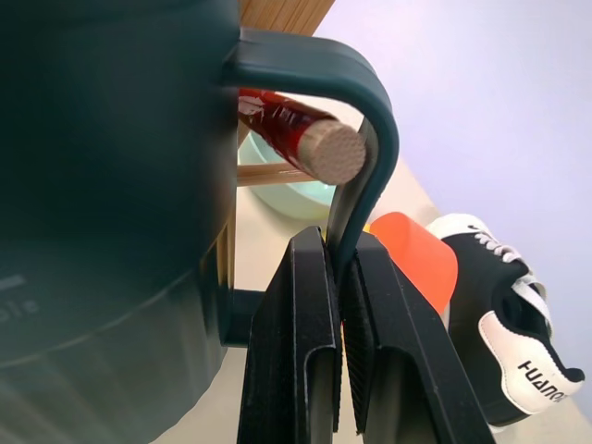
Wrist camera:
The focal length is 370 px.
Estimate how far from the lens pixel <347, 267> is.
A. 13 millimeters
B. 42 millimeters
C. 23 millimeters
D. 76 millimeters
D. 76 millimeters
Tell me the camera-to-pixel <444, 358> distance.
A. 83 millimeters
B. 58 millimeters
B. 58 millimeters
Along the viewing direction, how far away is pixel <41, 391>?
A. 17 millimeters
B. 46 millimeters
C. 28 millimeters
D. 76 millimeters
D. 76 millimeters
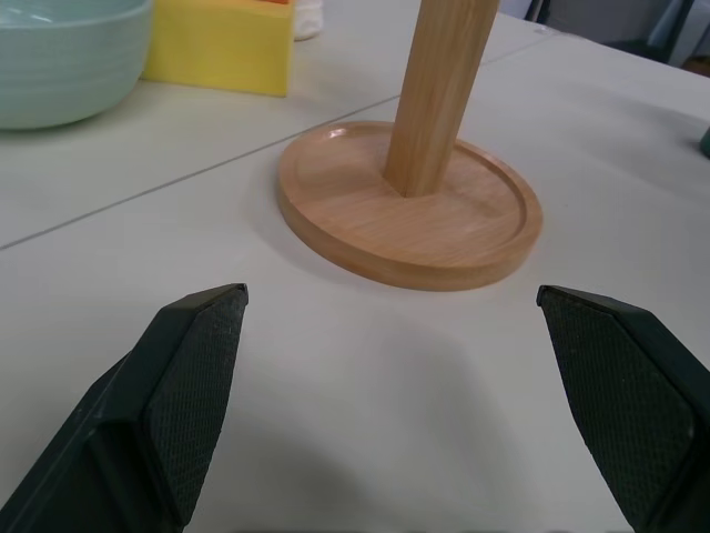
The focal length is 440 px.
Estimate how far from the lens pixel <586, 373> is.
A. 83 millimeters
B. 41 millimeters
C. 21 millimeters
A. 83 millimeters
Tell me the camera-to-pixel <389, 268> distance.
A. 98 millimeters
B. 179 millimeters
B. 179 millimeters
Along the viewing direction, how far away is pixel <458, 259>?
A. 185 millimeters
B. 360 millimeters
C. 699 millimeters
A. 185 millimeters
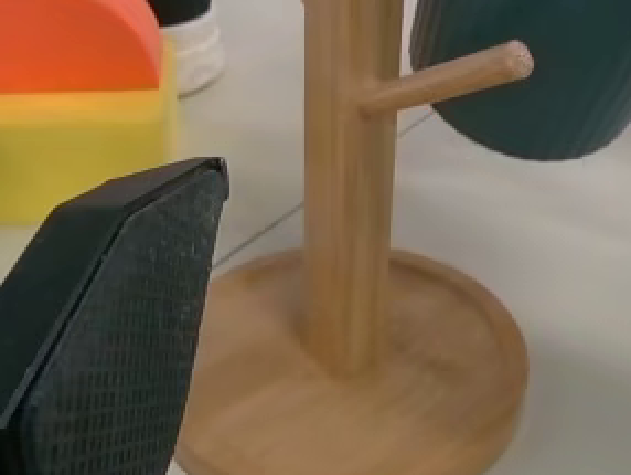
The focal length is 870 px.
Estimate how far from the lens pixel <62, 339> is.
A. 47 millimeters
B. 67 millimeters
B. 67 millimeters
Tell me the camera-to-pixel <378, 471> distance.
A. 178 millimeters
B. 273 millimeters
B. 273 millimeters
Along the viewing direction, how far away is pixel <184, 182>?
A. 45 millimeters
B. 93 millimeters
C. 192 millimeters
B. 93 millimeters
